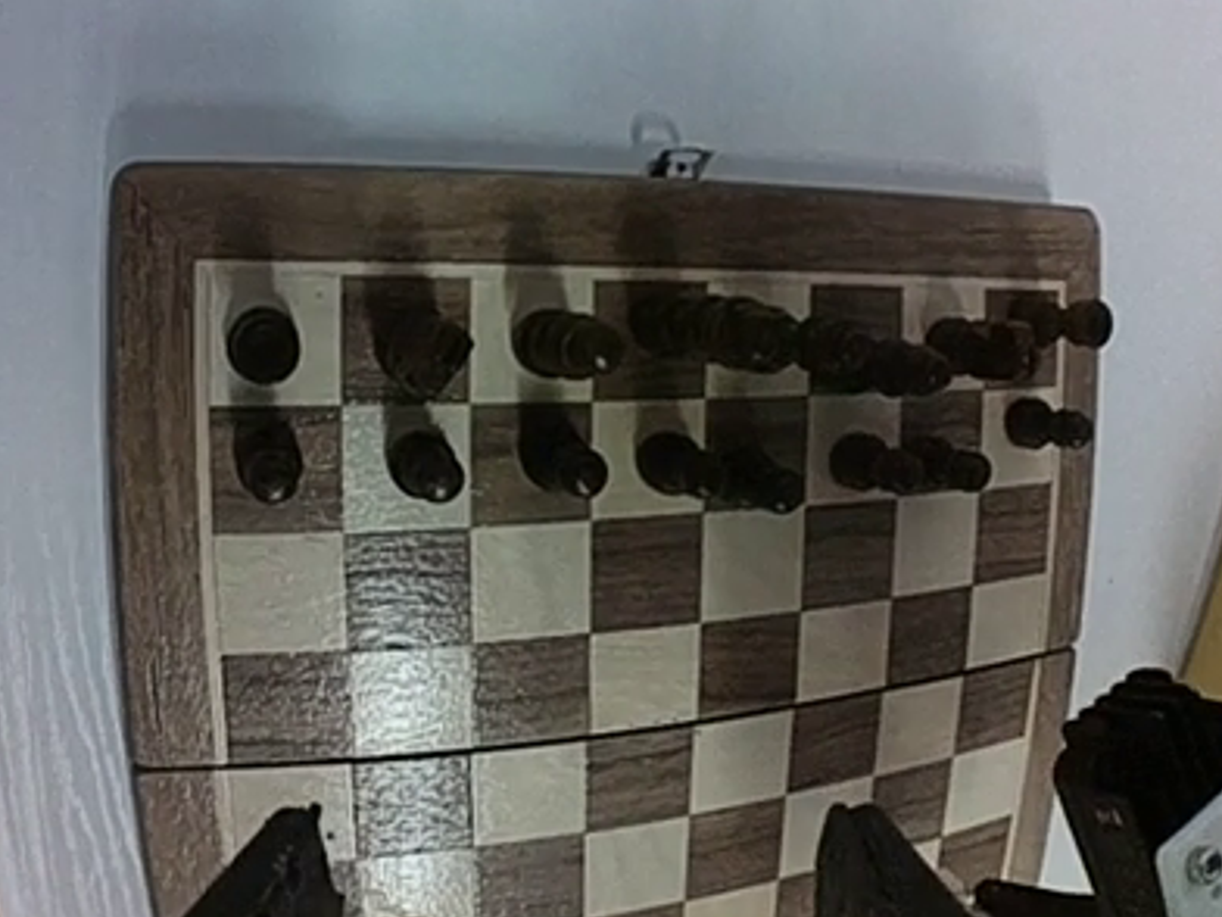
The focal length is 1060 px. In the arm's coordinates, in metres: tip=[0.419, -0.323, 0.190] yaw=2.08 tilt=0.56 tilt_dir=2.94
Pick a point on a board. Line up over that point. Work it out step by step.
Board: at (403, 662)
Where the gripper would land: (330, 526)
Gap right in the image ~ 0.016 m
Gap up in the image ~ -0.035 m
Image right, in the arm's axes = (cos(yaw), sin(yaw)) = (cos(2.08), sin(2.08)) = (-0.487, 0.873)
Image up, in the arm's axes = (-sin(yaw), cos(yaw)) = (-0.873, -0.487)
Move = gap right * image right + gap up * image up = 0.016 * (-0.487, 0.873) + (-0.035) * (-0.873, -0.487) = (0.023, 0.031) m
New position = tip + move = (0.419, -0.323) + (0.023, 0.031) = (0.442, -0.292) m
Distance to move = sqrt(0.023**2 + 0.031**2) = 0.039 m
Lined up already (within 0.02 m)? 0.039 >= 0.02, so no
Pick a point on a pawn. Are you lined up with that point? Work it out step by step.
Pawn: at (1033, 425)
Where the gripper would land: (330, 526)
Gap right in the image ~ 0.201 m
Gap up in the image ~ 0.015 m
Image right, in the arm's axes = (cos(yaw), sin(yaw)) = (cos(2.08), sin(2.08)) = (-0.487, 0.873)
Image up, in the arm's axes = (-sin(yaw), cos(yaw)) = (-0.873, -0.487)
Move = gap right * image right + gap up * image up = 0.201 * (-0.487, 0.873) + 0.015 * (-0.873, -0.487) = (-0.111, 0.168) m
New position = tip + move = (0.419, -0.323) + (-0.111, 0.168) = (0.308, -0.155) m
Distance to move = sqrt((-0.111)**2 + 0.168**2) = 0.201 m
Lined up (within 0.02 m)? 0.201 >= 0.02, so no
